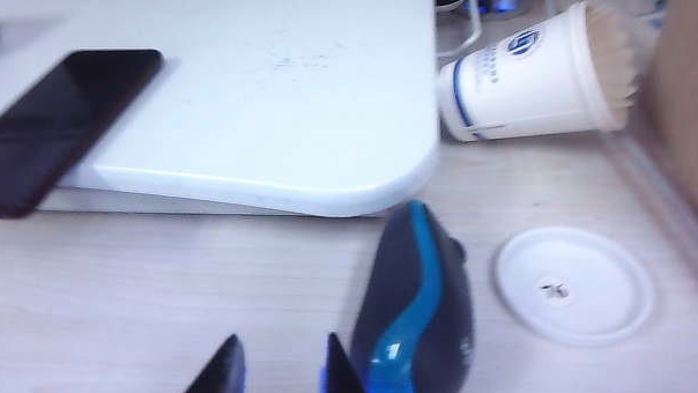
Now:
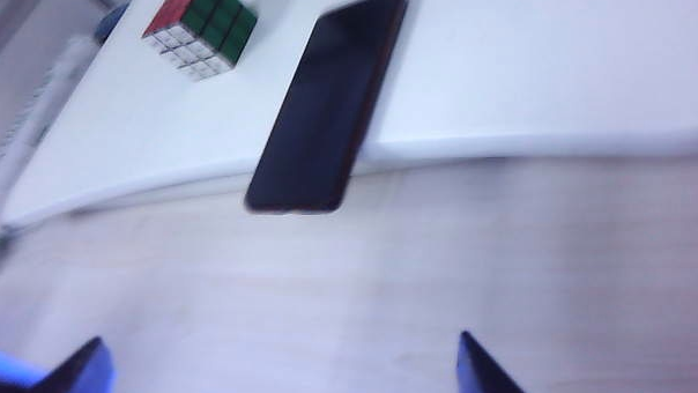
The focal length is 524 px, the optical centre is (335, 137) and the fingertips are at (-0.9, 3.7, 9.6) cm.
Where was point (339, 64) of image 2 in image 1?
[75, 94]
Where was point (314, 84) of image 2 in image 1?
[42, 106]
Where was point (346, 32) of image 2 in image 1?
[90, 70]
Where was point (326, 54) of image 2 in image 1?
[63, 85]
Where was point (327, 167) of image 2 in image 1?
[31, 175]
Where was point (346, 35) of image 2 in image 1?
[89, 72]
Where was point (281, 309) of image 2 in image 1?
out of view
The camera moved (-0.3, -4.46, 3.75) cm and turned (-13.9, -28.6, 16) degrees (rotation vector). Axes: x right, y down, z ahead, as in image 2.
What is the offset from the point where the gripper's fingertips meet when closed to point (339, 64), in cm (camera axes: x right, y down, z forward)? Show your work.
Match in image 1: (75, 94)
Lens distortion: small
With the camera's turn undone = (75, 94) rotated by (13.9, 28.6, -16) degrees = (331, 6)
Shift in y = 6 - 64 = -58 px
Pixels from centre = 6 - 137 = -131 px
Depth = (focal length * move down - pixels from centre * move ahead) / shift = (524 * (-4.46) - (-131) * 3.75) / (-58) = (-2337.04 - (-491.25)) / (-58) = -1845.79 / (-58) = 31.8 cm
Right of the camera = (x - centre x) * depth / focal length = (339 - 335) * 31.8 / 524 = 0.2 cm
Down from the camera = (y - centre y) * depth / focal length = (64 - 137) * 31.8 / 524 = -4.4 cm
From the fingertips = (right, down, depth) - fingertips = (0.2, -4.4, 31.8) - (-0.9, 3.7, 9.6) = (1.1, -8.1, 22.2) cm
Between the fingers? no
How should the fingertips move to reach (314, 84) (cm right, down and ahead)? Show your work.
Match in image 1: (42, 106)
Lens distortion: small
With the camera's turn undone = (42, 106) rotated by (13.9, 28.6, -16) degrees = (309, 26)
Shift in y = 26 - 84 = -58 px
Pixels from centre = 26 - 137 = -111 px
Depth = (focal length * move down - pixels from centre * move ahead) / shift = (524 * (-4.46) - (-111) * 3.75) / (-58) = (-2337.04 - (-416.25)) / (-58) = -1920.79 / (-58) = 33.1 cm
Right of the camera = (x - centre x) * depth / focal length = (314 - 335) * 33.1 / 524 = -1.3 cm
Down from the camera = (y - centre y) * depth / focal length = (84 - 137) * 33.1 / 524 = -3.3 cm
From the fingertips = (right, down, depth) - fingertips = (-1.3, -3.3, 33.1) - (-0.9, 3.7, 9.6) = (-0.4, -7.0, 23.5) cm
Between the fingers? no
